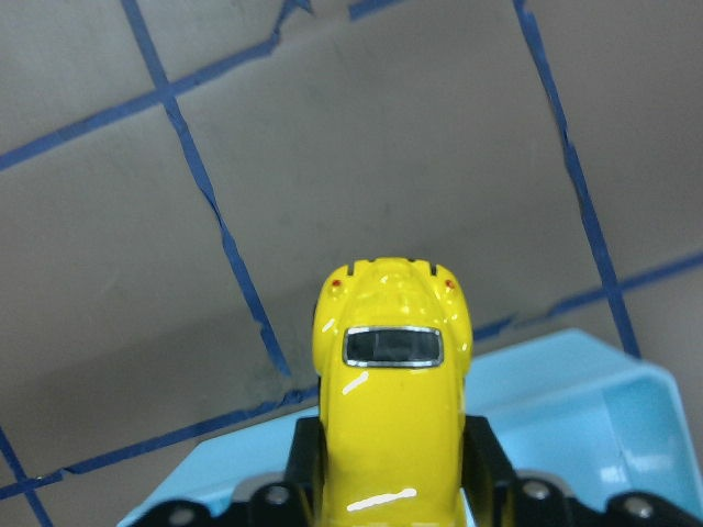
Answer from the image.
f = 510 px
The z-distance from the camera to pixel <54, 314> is 385 mm.
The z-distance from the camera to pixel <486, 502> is 130 mm.
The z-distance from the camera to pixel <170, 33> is 344 mm.
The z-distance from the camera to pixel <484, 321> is 360 mm.
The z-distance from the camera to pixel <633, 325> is 352 mm.
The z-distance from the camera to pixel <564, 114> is 332 mm.
